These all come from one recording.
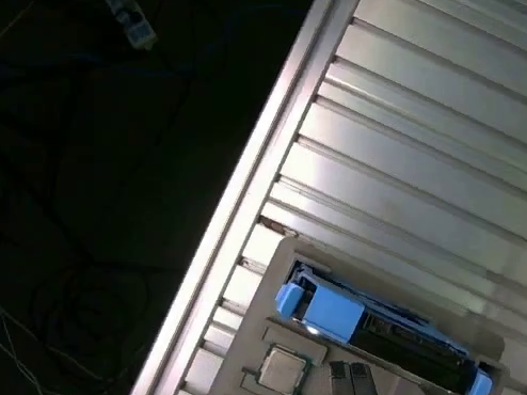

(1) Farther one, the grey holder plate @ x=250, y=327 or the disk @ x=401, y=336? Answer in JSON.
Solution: {"answer": "grey holder plate"}
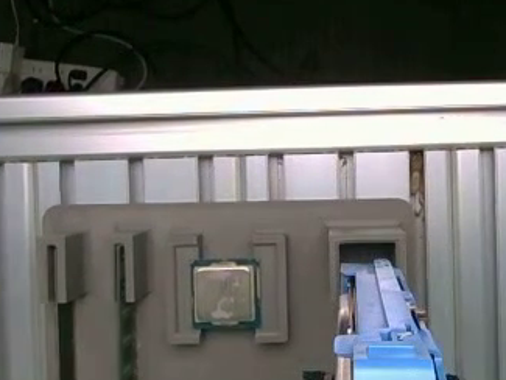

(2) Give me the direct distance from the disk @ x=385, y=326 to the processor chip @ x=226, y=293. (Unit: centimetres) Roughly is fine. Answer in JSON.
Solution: {"answer_cm": 17}
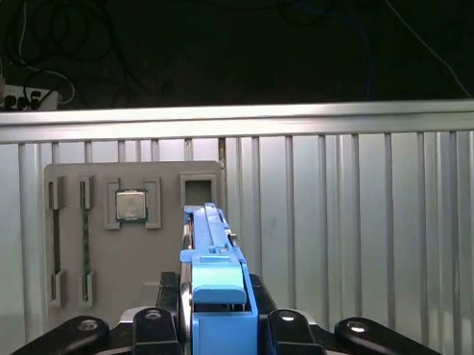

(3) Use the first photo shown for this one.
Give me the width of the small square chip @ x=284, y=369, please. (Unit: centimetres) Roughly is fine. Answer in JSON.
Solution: {"answer_cm": 3}
